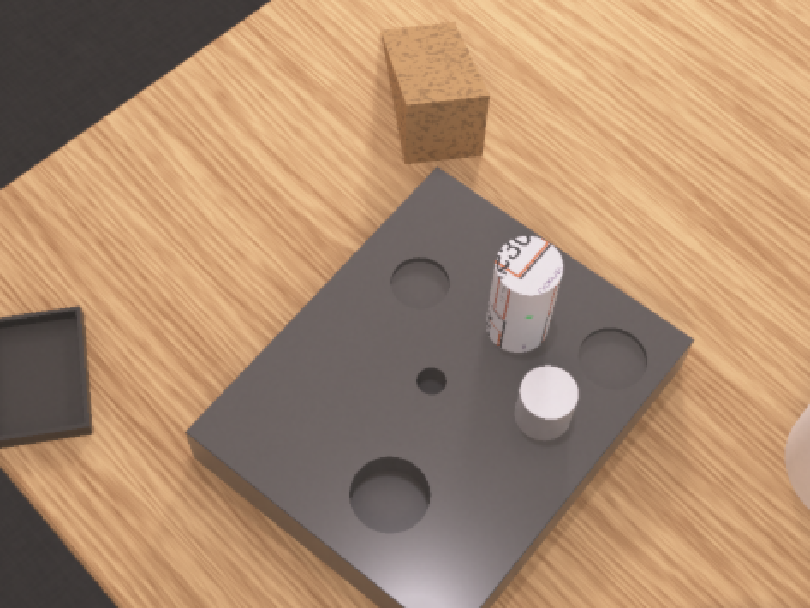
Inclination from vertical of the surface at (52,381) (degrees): 90 degrees
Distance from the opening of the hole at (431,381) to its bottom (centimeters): 1.5 cm
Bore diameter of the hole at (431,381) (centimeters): 1.6 cm
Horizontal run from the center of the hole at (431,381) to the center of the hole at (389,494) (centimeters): 6.8 cm
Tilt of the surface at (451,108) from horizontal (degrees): 88 degrees
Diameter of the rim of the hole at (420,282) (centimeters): 3.3 cm
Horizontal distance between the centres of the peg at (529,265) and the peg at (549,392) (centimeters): 5.4 cm
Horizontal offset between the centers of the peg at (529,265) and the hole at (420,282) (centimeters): 5.9 cm
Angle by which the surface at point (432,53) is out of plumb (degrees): 60 degrees
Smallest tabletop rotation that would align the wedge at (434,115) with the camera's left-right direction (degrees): 81 degrees
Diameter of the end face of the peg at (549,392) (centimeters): 3.0 cm
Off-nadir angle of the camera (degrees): 28 degrees
